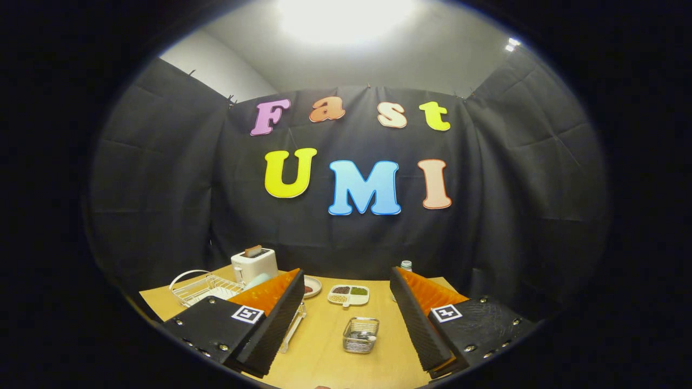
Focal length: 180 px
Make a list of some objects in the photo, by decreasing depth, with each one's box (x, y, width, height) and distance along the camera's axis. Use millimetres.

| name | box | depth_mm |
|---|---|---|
| yellow letter U | [265, 148, 52, 50] | 889 |
| blue letter M | [329, 160, 72, 56] | 857 |
| white divided tray | [327, 285, 43, 22] | 581 |
| white toaster | [231, 247, 47, 38] | 539 |

